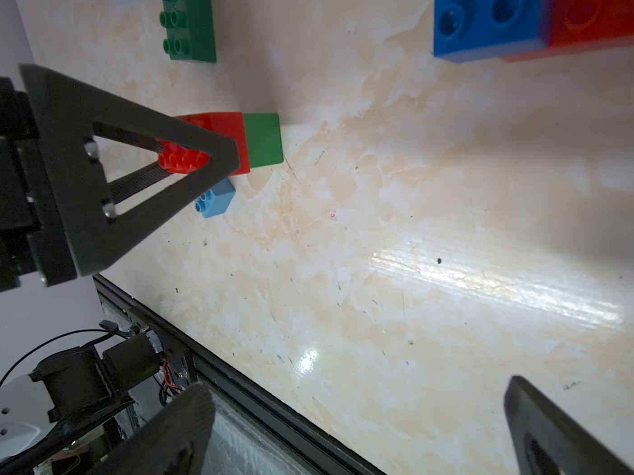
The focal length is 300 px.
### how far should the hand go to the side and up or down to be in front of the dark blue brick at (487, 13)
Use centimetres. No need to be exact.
right 4 centimeters, up 10 centimeters

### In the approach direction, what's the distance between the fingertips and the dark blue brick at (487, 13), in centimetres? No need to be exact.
4 centimeters

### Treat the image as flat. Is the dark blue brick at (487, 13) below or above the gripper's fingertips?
above

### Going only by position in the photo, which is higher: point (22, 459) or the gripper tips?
the gripper tips

